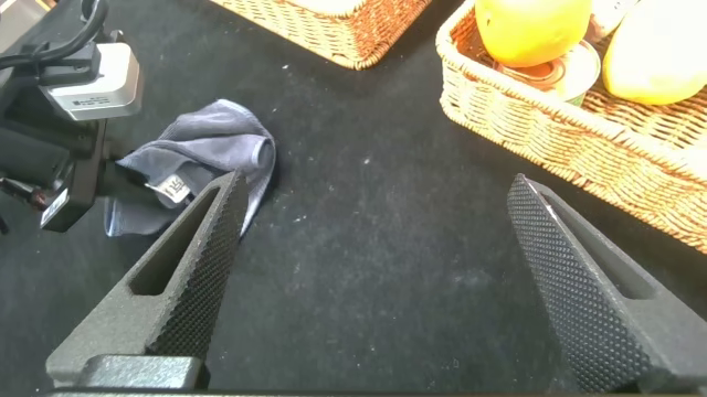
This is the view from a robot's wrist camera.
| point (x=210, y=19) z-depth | 17.7in. |
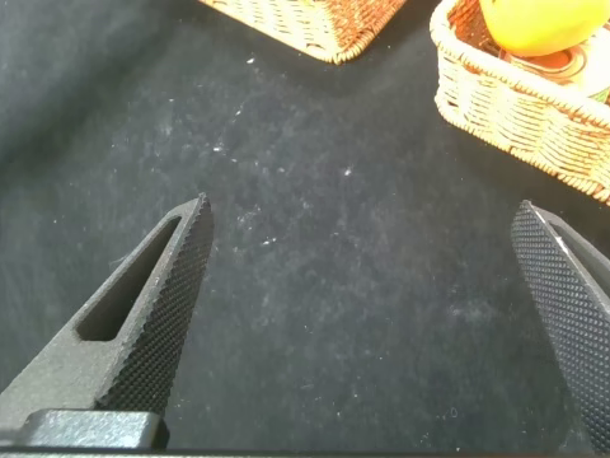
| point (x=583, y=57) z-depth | 8.8in. |
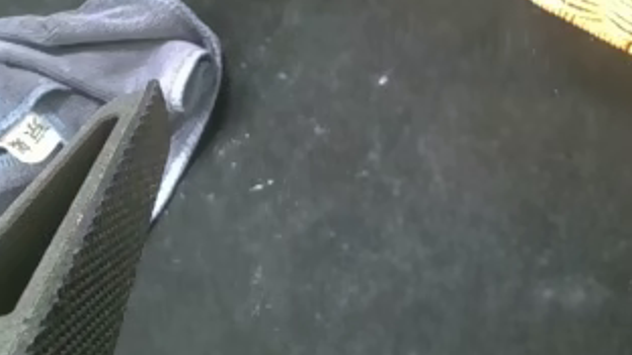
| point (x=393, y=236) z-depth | 10.9in. |
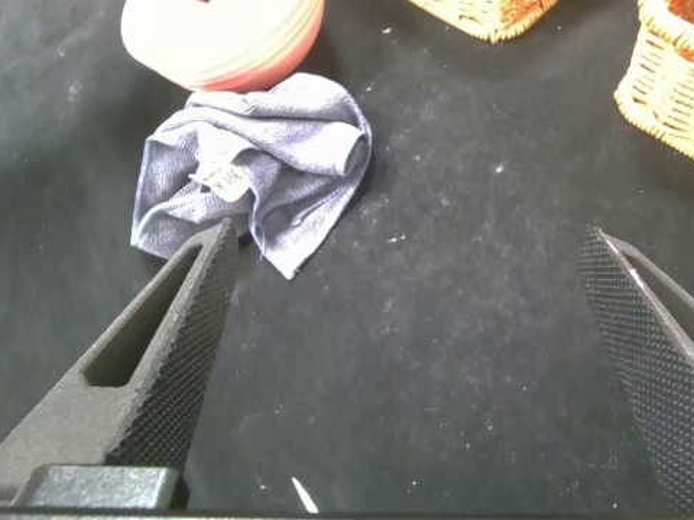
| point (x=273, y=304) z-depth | 11.4in. |
